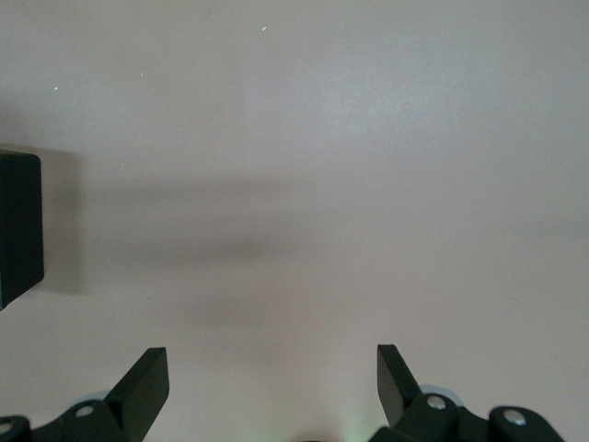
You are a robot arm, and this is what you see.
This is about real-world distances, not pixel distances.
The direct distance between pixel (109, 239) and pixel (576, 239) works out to 781 mm.
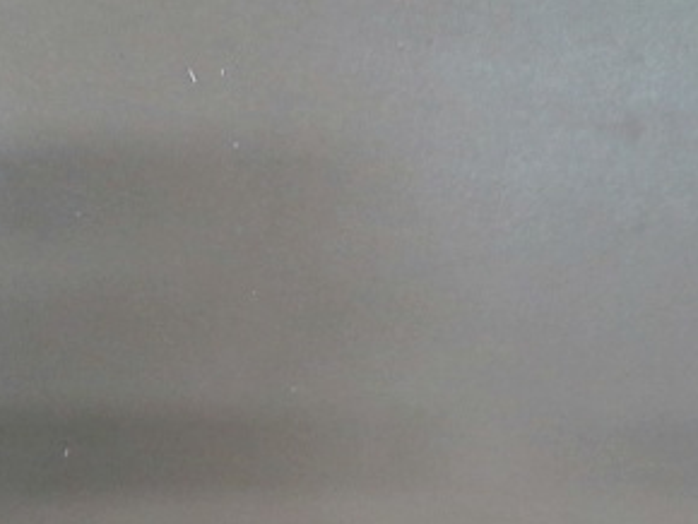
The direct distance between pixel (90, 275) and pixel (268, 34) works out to 103 mm.
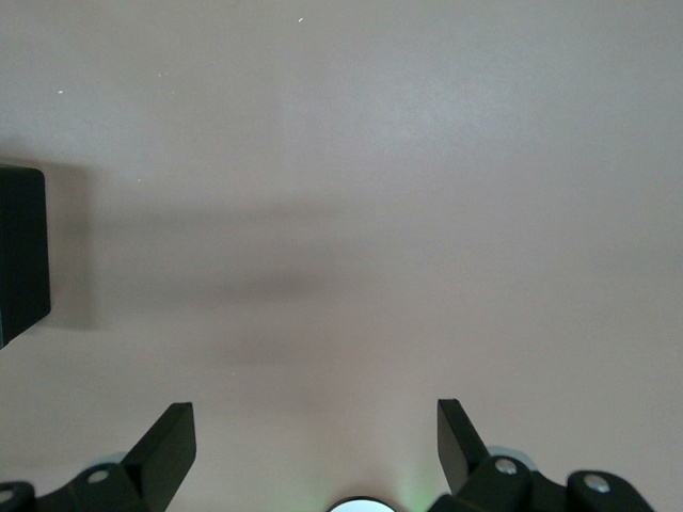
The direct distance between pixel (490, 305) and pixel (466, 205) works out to 154 mm.
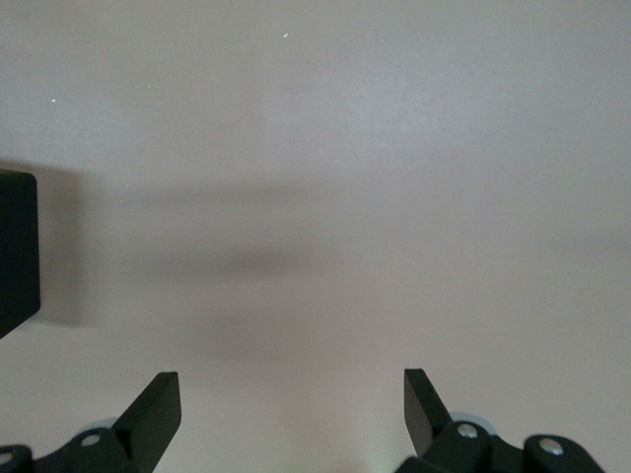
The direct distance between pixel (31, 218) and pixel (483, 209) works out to 654 mm.
